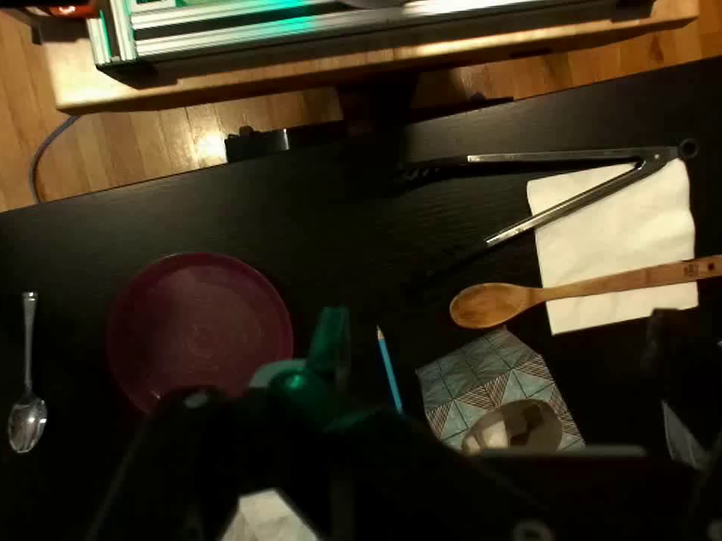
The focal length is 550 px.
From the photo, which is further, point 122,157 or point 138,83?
point 122,157

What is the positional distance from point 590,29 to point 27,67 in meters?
1.36

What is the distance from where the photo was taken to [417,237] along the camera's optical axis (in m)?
0.58

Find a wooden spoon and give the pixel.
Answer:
[582, 288]

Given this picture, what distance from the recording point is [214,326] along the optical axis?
596 mm

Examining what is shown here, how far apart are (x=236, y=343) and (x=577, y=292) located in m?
0.37

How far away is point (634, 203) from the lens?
22.34 inches

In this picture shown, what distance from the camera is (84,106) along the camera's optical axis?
578 mm

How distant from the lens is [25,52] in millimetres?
1396

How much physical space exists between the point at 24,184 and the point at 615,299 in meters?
1.41

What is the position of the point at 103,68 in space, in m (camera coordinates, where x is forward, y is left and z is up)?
(0.519, 0.234, 0.184)

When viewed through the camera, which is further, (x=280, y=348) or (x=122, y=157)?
(x=122, y=157)

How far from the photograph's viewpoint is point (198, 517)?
82 millimetres

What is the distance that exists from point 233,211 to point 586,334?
0.40m

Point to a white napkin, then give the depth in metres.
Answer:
(628, 232), 0.570 metres

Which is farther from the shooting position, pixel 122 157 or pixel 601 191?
pixel 122 157

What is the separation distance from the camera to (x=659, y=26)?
0.57m

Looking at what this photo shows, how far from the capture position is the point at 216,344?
0.60 metres

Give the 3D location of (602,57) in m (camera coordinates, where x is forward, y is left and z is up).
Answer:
(1.317, -0.588, 0.520)

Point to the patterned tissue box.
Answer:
[496, 383]
